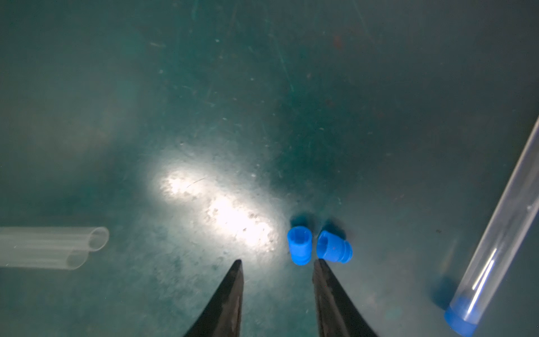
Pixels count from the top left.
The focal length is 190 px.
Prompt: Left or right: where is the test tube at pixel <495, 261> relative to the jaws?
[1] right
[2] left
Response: 1

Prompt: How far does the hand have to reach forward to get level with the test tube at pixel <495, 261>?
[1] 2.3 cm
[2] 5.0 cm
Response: 1

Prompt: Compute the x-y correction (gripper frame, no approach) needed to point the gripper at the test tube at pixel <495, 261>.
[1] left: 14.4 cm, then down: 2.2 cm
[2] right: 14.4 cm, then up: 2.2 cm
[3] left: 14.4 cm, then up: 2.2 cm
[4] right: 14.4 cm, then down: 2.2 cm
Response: 4

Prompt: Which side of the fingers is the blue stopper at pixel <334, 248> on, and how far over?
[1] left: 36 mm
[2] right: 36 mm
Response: 2

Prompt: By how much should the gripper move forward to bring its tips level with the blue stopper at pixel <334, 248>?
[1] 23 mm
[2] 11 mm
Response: 1

